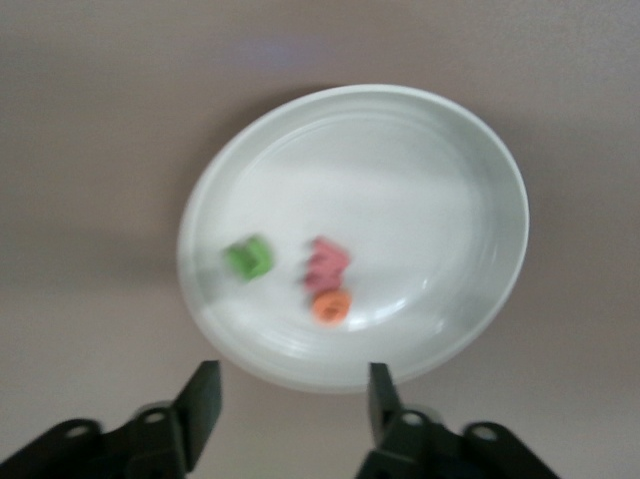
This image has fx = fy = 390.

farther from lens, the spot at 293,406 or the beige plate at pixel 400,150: The spot at 293,406
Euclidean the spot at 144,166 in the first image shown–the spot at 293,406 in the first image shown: 8.6 inches
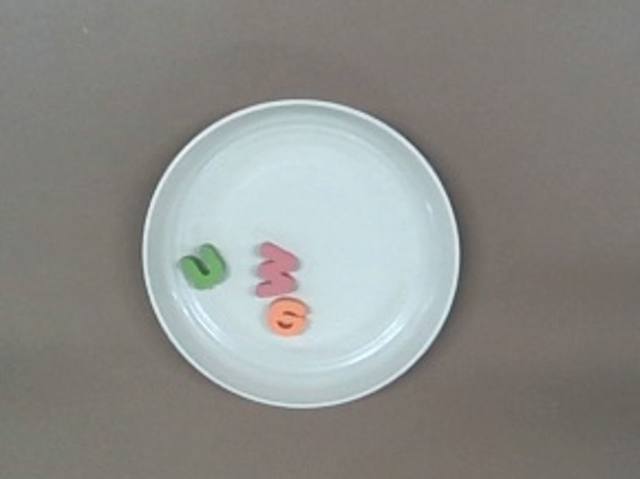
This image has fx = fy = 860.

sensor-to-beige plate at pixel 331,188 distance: 21.5 inches
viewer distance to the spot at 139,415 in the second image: 23.3 inches
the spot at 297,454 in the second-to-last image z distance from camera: 13.7 inches
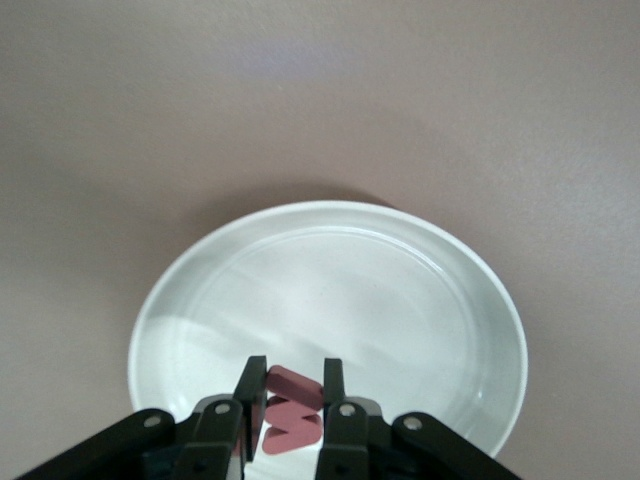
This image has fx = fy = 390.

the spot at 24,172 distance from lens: 7.2 inches
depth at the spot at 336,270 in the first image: 9.8 inches
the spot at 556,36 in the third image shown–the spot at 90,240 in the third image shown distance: 9.3 inches
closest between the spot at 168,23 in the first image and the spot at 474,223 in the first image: The spot at 168,23 in the first image
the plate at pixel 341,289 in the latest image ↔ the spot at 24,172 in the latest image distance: 6.4 inches
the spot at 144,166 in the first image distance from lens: 8.5 inches
